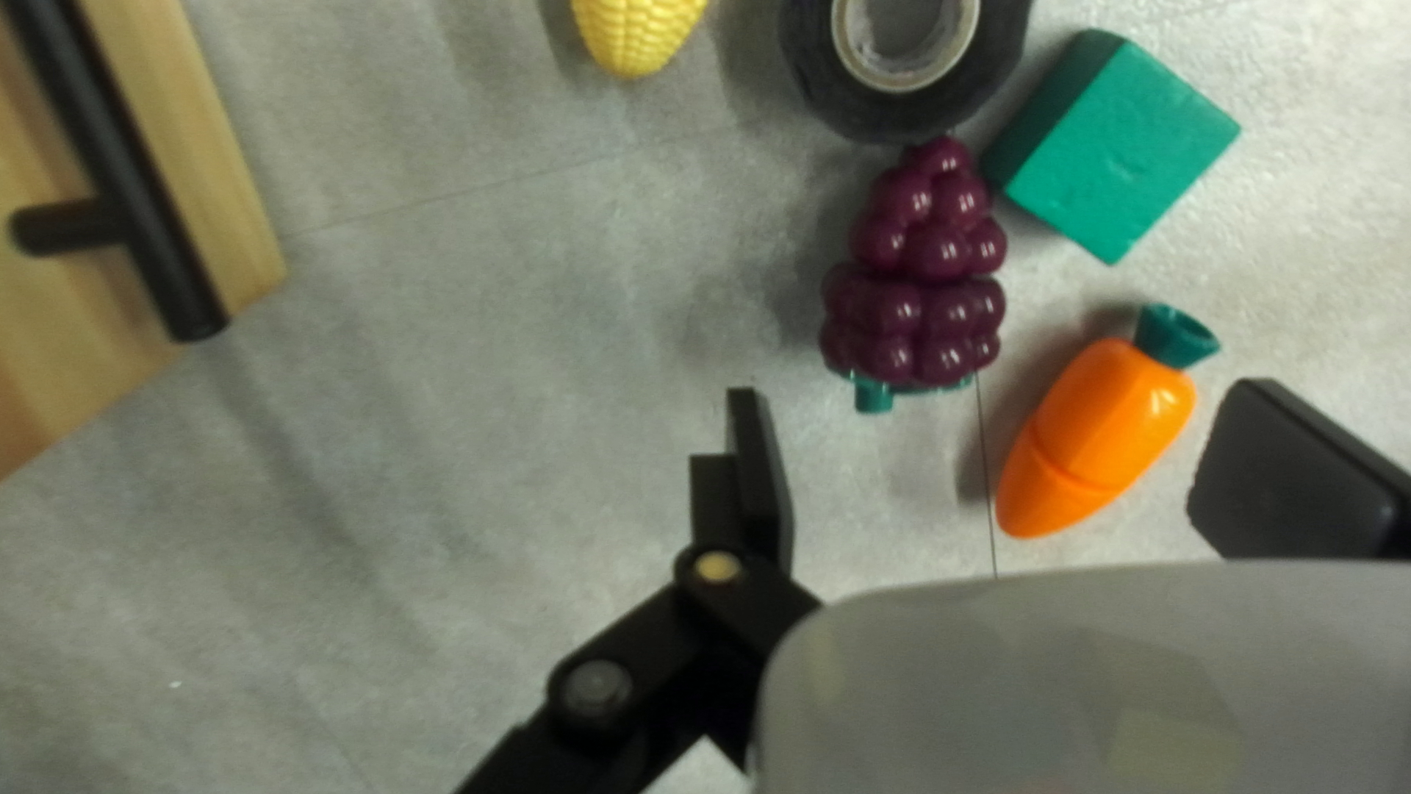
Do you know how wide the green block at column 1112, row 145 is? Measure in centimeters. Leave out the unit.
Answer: 4.3
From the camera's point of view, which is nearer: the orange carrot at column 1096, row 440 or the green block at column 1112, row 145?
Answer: green block
